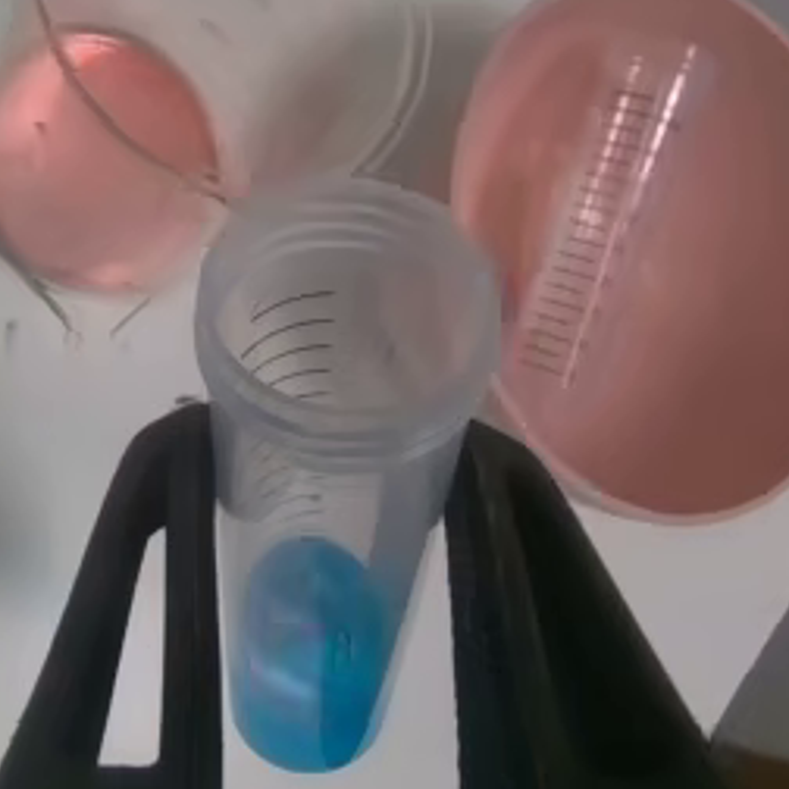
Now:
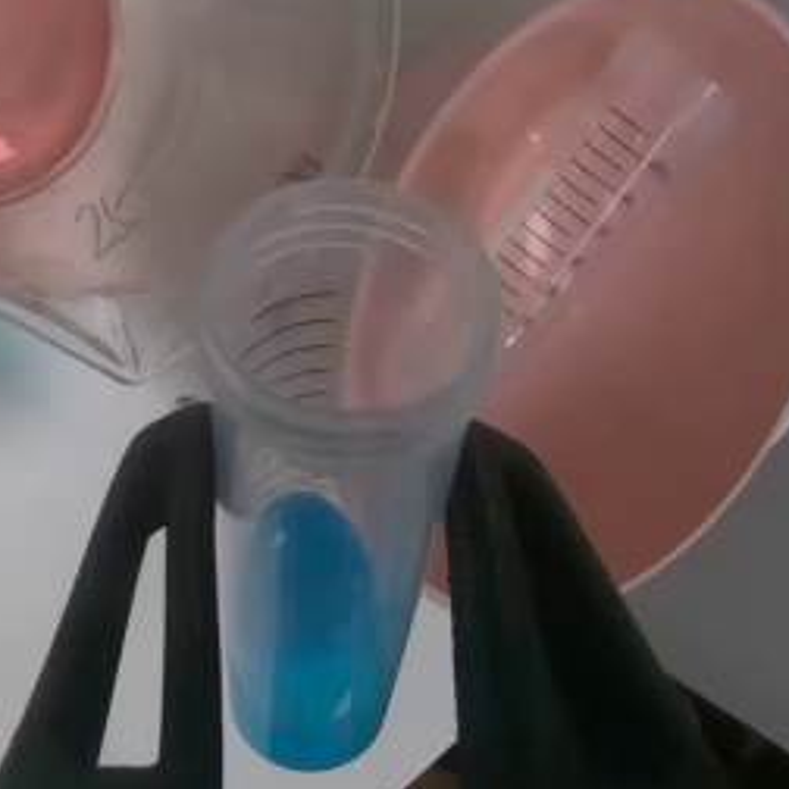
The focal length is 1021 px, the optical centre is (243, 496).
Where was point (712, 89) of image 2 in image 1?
[683, 64]
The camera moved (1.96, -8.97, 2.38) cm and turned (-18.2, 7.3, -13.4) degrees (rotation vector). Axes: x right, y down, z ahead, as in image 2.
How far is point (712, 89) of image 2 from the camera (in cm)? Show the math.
Match in image 1: (683, 64)
Lens distortion: small
Corrected for the turn = (683, 64) rotated by (18.2, -7.3, 13.4) degrees = (742, -223)
Disparity in y = -223 − 89 = -312 px
Pixels from centre = -223 − 496 = -719 px
Depth = (focal length × move down − pixels from centre × move ahead) / disparity = (1021 × (-8.97) − (-719) × 2.38) / (-312) = (-9158.37 − (-1711.22)) / (-312) = -7447.15 / (-312) = 23.9 cm
